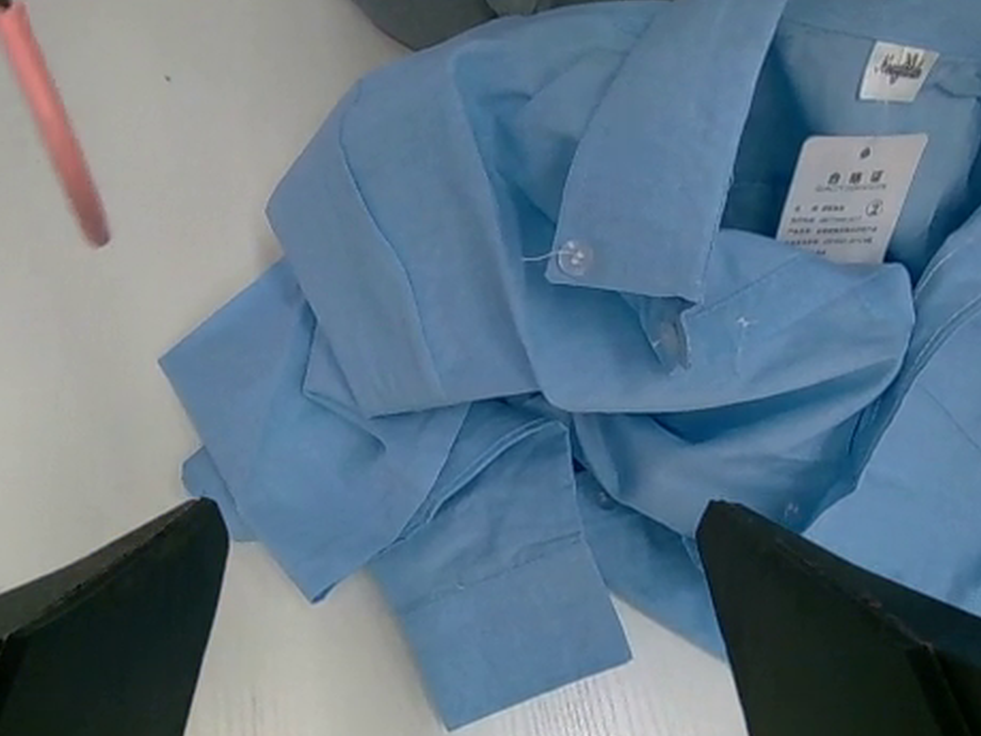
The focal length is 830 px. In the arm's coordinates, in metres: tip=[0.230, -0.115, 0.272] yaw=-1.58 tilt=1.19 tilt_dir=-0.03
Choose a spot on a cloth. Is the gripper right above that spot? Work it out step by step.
Cloth: pixel (538, 336)
Where the gripper would land: (434, 633)
Gap right in the picture ≈ 0.031 m
Gap up in the picture ≈ 0.091 m
Picture right, in the arm's axes = (cos(yaw), sin(yaw)) = (cos(-1.58), sin(-1.58)) = (-0.009, -1.000)
Picture up, in the arm's axes = (-sin(yaw), cos(yaw)) = (1.000, -0.009)
Move = gap right × picture right + gap up × picture up = 0.031 × (-0.009, -1.000) + 0.091 × (1.000, -0.009) = (0.091, -0.032) m
Goal = tip + move = (0.230, -0.115) + (0.091, -0.032) = (0.321, -0.147) m
Distance to move = √(0.091² + (-0.032)²) = 0.096 m
Lined up (within 0.02 m)? 0.096 ≥ 0.02, so no
